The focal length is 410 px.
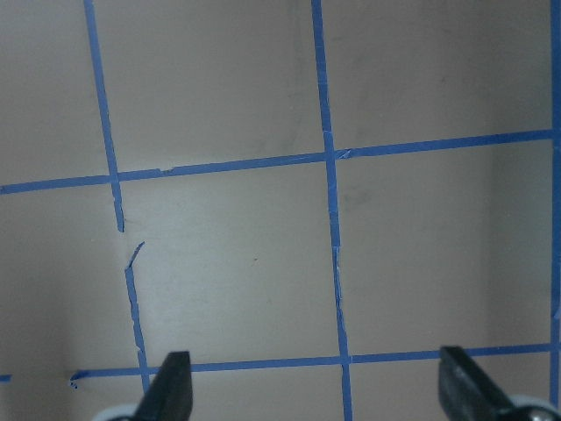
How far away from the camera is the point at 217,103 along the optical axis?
44.5 cm

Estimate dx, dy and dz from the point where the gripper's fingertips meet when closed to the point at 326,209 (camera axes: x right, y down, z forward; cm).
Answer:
(3.8, -5.9, 29.6)

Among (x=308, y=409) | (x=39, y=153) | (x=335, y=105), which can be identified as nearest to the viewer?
(x=335, y=105)

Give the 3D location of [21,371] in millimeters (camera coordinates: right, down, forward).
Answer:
(-333, 205, 516)

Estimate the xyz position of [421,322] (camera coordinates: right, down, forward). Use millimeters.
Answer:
(160, 129, 470)

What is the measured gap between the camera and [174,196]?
0.465 m

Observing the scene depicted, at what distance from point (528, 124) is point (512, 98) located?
33 mm

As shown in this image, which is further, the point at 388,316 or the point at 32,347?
the point at 32,347

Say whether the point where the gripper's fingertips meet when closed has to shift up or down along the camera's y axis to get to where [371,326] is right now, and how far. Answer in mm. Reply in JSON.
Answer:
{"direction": "down", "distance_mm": 78}

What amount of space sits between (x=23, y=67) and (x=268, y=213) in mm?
318

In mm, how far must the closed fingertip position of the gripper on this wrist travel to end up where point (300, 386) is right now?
368

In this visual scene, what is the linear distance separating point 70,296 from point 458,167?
473 millimetres

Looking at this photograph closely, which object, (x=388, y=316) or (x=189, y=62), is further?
(x=388, y=316)

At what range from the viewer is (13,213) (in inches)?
18.94

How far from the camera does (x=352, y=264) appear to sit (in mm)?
464

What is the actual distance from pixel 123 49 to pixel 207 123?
0.120 metres

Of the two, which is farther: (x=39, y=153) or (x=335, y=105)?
(x=39, y=153)

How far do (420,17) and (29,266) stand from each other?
1.722ft

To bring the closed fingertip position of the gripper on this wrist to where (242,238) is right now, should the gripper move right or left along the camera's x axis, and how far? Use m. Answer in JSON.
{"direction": "left", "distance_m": 0.058}

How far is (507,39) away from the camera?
414mm

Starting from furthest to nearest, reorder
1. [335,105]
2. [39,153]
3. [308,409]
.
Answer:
[308,409], [39,153], [335,105]

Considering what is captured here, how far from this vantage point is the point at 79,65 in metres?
0.447

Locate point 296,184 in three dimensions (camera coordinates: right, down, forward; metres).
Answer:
(0.016, -0.029, 0.454)

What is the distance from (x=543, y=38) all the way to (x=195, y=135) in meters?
0.376

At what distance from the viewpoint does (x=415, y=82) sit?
427 millimetres

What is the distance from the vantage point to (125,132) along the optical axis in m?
0.456

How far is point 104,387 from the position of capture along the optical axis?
0.512 metres
